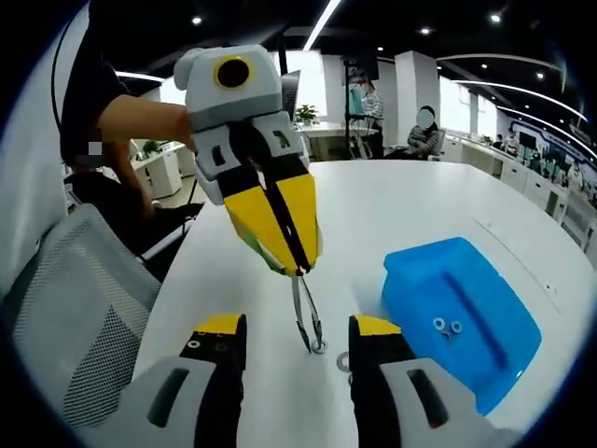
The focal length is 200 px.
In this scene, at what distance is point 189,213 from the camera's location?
2.594ft

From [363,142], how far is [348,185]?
195.4 cm

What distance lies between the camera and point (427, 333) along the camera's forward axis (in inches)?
4.11

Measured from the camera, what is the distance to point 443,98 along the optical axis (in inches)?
118.16

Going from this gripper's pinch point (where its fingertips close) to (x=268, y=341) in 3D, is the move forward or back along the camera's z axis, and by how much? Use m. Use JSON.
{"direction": "forward", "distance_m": 0.030}

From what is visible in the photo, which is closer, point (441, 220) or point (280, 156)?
point (280, 156)

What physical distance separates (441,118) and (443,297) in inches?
205.78

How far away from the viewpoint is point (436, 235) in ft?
0.867

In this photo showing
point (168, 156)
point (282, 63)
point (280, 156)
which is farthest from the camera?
point (168, 156)

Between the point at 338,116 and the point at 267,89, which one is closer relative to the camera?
the point at 267,89

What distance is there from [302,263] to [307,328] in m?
0.110

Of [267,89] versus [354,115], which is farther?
[354,115]

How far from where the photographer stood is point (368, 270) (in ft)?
0.731

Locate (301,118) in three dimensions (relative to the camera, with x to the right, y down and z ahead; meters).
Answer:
(0.030, -1.686, 2.698)

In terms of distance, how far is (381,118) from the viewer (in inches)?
67.11

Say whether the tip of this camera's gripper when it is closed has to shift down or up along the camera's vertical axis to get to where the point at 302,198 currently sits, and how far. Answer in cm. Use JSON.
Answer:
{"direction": "up", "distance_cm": 7.7}

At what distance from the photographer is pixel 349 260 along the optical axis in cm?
24.0

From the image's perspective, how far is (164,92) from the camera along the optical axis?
2.894 meters

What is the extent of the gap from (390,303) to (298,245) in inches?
5.18

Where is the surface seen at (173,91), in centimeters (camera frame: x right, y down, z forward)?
(-284.4, -307.2, 296.6)

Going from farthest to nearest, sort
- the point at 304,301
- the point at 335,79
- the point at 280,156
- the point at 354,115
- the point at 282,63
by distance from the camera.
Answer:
the point at 335,79, the point at 354,115, the point at 282,63, the point at 304,301, the point at 280,156

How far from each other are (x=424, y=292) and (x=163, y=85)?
534.8 cm

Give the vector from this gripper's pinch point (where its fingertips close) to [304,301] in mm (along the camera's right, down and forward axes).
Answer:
(1, 14, 69)

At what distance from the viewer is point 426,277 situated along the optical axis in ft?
0.617

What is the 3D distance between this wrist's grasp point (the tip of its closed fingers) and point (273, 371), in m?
0.062

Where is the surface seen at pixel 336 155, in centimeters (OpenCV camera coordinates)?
(52.2, -103.6, 265.6)

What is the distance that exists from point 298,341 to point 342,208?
257mm
